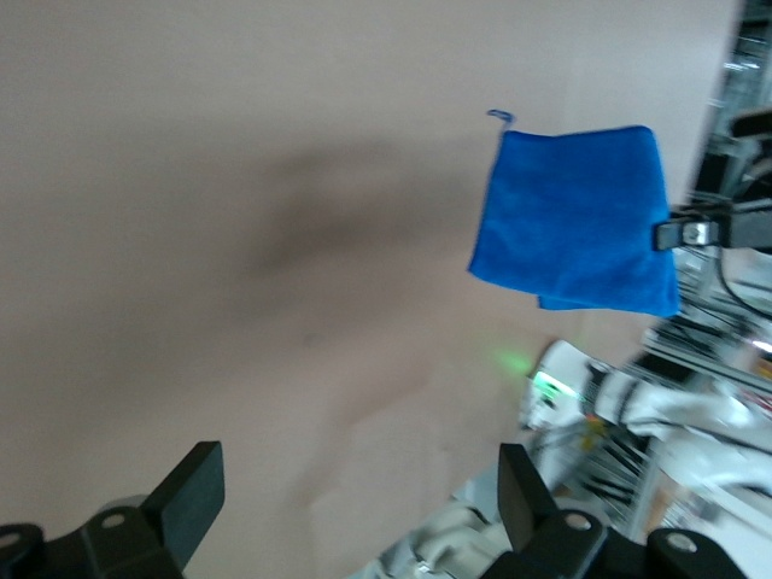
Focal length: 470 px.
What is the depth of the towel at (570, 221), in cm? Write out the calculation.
Actual span ≈ 13.0 cm
Opposite edges: (480, 221), (662, 221)
Span in the image = 662 − 480 = 182 px
Depth = focal length × actual span / span in the image = 470 × 13.0 / 182 = 33.6 cm
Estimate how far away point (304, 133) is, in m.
0.525
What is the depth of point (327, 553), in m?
0.788
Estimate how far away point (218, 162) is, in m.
0.471
